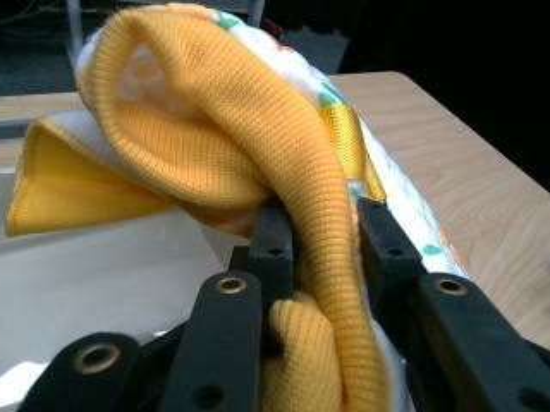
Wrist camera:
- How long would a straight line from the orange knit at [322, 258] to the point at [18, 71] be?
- 166.9 centimeters.
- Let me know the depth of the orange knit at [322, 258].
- 8.6 centimeters.
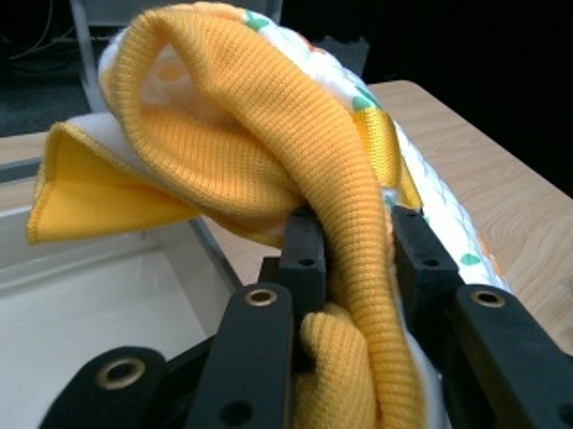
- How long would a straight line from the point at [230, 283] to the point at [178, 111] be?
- 13.1 centimeters.
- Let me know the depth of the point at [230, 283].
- 21.6 centimeters.
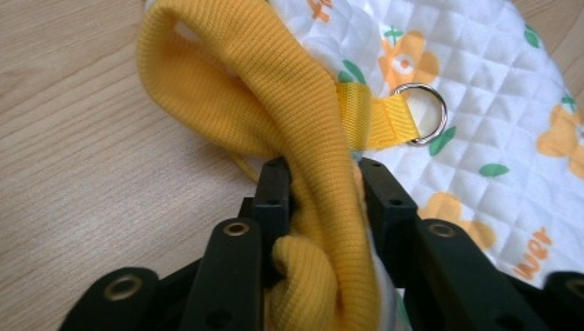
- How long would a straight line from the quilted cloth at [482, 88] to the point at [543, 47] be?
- 2.7 centimeters.
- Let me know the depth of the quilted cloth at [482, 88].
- 11.4 centimeters.
